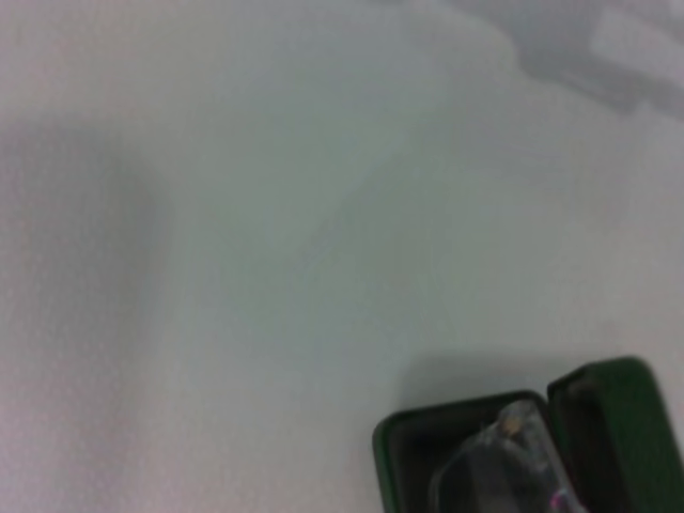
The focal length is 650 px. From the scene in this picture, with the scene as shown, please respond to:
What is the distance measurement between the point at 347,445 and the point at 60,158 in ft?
0.513

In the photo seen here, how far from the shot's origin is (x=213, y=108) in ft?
0.900

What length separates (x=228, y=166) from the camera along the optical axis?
26.8 cm

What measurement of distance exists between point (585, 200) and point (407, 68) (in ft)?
0.333

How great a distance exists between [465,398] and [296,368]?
0.068 metres

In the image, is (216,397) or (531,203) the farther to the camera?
(531,203)

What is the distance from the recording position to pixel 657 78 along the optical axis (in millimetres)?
329

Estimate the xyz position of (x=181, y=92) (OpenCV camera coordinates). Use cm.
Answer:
(-7.1, -7.0, 27.4)

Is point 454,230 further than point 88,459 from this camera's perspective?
Yes

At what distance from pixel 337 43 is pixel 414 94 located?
0.042 metres

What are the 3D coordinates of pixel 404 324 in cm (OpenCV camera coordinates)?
(2.2, 2.6, 26.2)

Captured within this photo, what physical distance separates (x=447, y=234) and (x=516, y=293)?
0.126ft

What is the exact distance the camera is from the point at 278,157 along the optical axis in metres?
0.274

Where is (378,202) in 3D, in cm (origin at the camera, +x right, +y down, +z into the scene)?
(1.3, -2.5, 27.7)

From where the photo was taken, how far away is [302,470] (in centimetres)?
23.6

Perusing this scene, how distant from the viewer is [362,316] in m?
0.259

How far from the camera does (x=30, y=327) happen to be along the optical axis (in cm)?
23.2

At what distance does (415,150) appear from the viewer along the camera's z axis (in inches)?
11.36

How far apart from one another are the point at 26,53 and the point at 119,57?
0.036m

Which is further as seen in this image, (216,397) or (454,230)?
(454,230)

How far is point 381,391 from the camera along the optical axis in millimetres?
251
